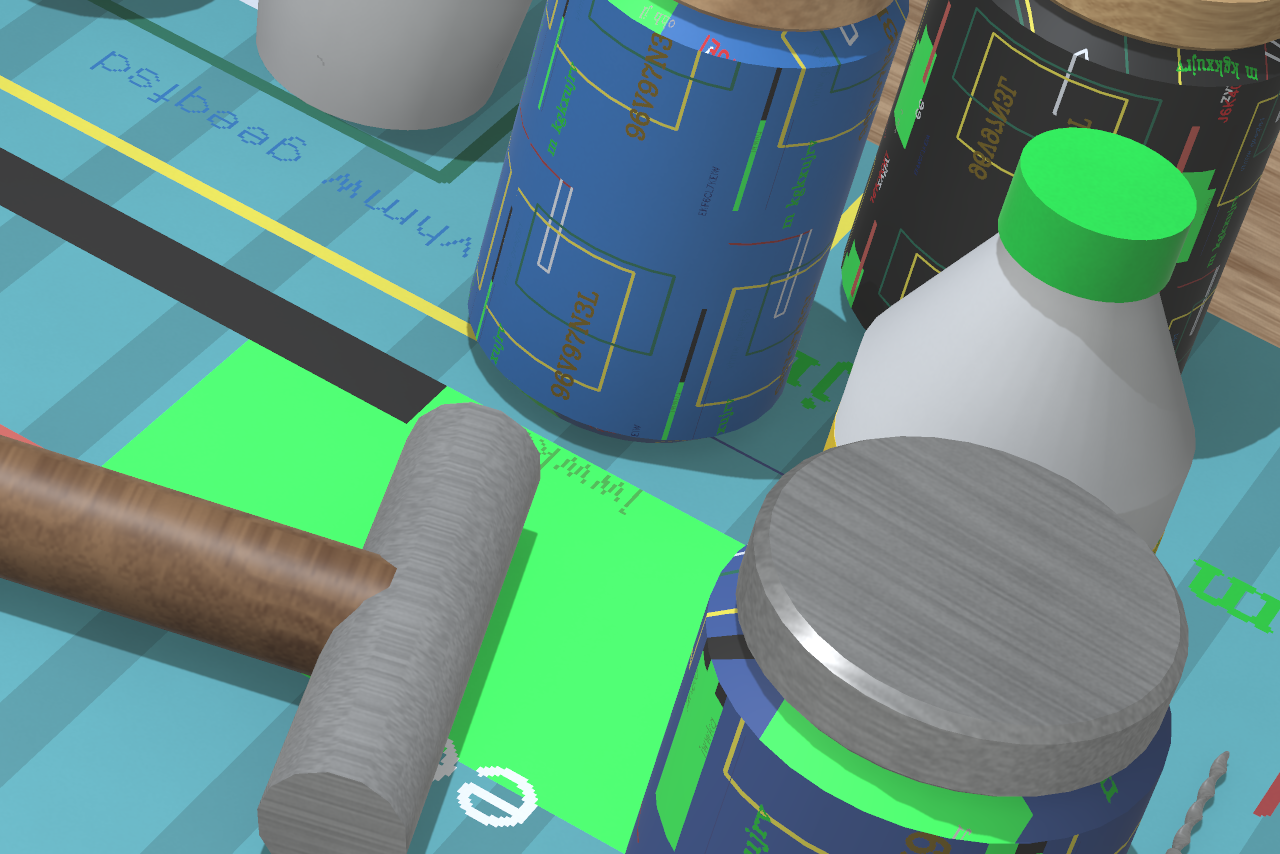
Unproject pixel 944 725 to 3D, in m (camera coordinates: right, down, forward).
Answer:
(0.045, 0.044, 0.636)

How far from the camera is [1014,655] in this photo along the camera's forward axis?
650mm

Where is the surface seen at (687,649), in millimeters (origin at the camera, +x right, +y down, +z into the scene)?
(9, 43, 821)

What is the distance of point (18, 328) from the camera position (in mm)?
848

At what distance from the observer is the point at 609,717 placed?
2.628 feet

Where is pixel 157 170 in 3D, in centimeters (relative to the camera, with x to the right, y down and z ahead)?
(-10.1, -5.4, 89.9)

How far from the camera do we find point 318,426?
0.85 m

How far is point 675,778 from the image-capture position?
2.223 feet

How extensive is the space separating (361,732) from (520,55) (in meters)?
0.26

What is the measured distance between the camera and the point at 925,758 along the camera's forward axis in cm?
64.0

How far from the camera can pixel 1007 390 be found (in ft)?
2.31

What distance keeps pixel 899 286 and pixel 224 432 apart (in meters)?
0.15

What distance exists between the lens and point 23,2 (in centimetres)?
93.4

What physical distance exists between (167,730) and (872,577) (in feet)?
0.56

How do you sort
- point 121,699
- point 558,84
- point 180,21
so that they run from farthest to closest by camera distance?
point 180,21, point 558,84, point 121,699

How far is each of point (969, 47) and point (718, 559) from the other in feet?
0.38

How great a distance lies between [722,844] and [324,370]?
222mm

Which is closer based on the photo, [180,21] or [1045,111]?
[1045,111]

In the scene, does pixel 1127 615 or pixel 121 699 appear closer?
pixel 1127 615

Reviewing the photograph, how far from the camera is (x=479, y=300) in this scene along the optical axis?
86.8cm

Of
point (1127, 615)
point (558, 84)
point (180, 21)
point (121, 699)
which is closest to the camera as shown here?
point (1127, 615)

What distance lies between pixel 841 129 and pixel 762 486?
8.2 centimetres
